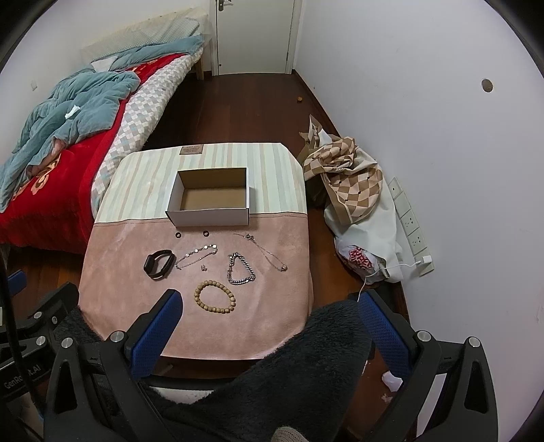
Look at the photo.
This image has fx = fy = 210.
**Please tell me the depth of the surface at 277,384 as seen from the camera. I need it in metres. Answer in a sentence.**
The surface at 277,384 lies at roughly 0.266 metres from the camera.

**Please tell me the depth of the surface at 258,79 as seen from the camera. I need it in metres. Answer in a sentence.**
The surface at 258,79 lies at roughly 1.844 metres from the camera.

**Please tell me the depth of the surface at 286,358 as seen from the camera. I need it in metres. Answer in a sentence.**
The surface at 286,358 lies at roughly 0.293 metres from the camera.

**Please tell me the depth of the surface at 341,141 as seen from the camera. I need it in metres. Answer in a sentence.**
The surface at 341,141 lies at roughly 0.859 metres from the camera.

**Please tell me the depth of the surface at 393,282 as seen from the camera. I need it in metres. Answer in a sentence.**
The surface at 393,282 lies at roughly 0.768 metres from the camera.

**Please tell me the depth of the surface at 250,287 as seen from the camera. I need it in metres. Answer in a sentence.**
The surface at 250,287 lies at roughly 0.415 metres from the camera.

